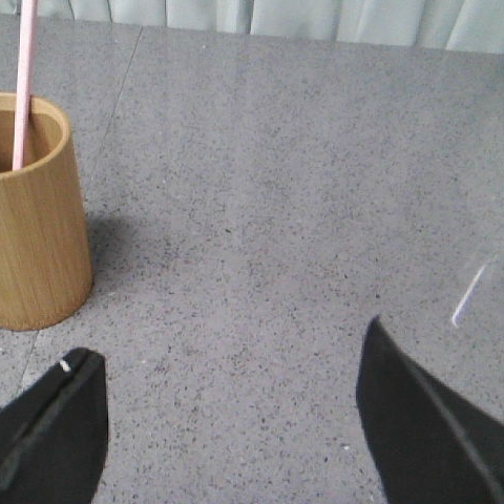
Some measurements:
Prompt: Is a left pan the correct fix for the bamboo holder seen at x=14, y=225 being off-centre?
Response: yes

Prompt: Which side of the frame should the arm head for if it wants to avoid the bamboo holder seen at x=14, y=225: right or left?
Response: right

